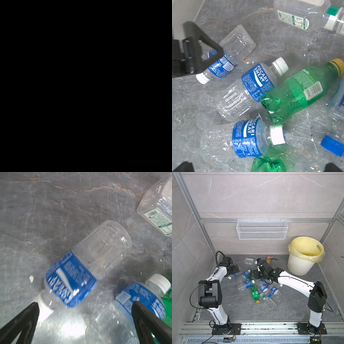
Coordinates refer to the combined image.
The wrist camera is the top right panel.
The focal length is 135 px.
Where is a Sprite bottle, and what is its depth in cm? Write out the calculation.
Location: (299, 91)
Opposite edges: (267, 112), (343, 61)
Span in the image = sqrt((343 - 267)^2 + (112 - 61)^2) = 92 px
Real span ≈ 16.2 cm
Distance = focal length * real span / span in the image = 135 * 16.2 / 92 = 23.8 cm
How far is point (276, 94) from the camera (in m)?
0.230
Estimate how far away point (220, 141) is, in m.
0.247
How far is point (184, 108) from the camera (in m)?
0.383
